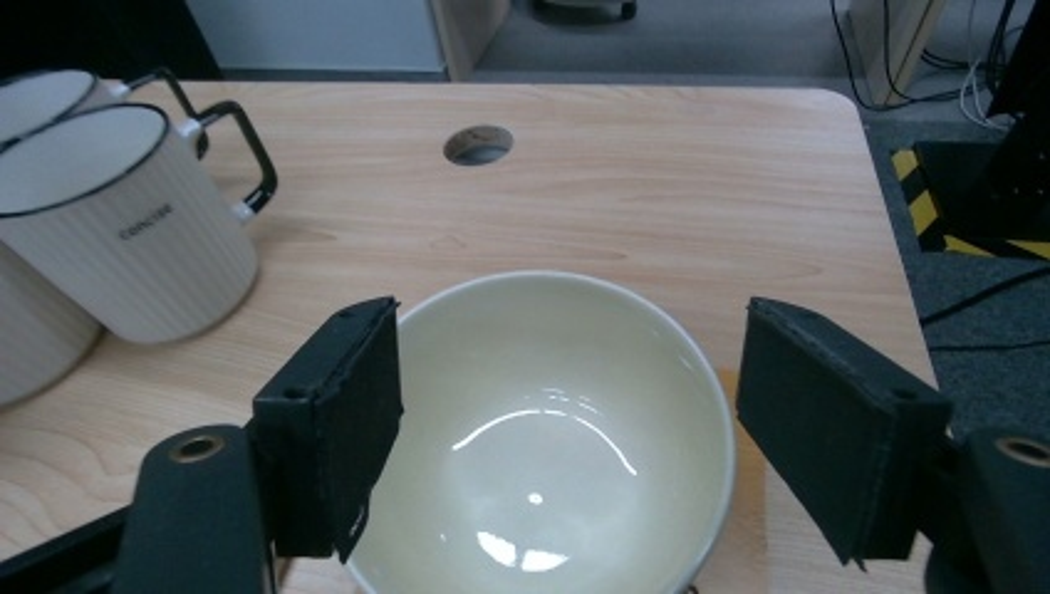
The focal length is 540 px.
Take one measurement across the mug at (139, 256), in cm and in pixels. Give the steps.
True size ≈ 12.0 cm
Opposite edges: (136, 104), (141, 342)
Size in the image = √((141 - 136)² + (342 - 104)²) = 238 px
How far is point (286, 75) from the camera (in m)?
1.677
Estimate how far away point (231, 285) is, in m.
0.289
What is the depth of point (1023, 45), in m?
0.950
